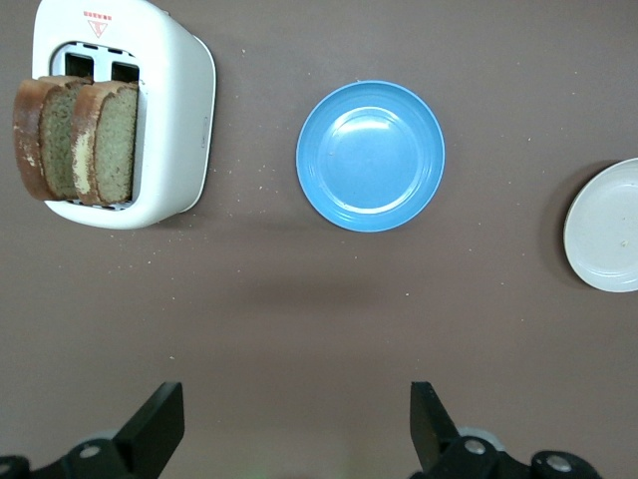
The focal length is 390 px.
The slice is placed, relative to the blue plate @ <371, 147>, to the left in this shot.
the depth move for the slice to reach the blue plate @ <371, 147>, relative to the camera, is farther
